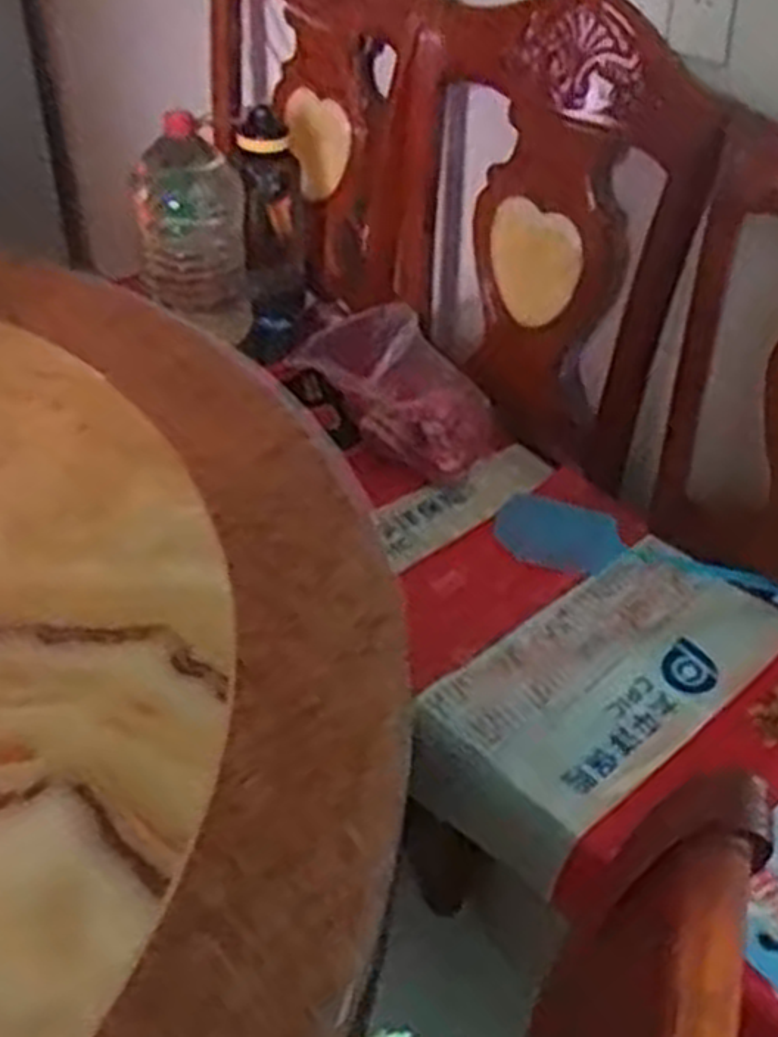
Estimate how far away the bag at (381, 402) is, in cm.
154.8
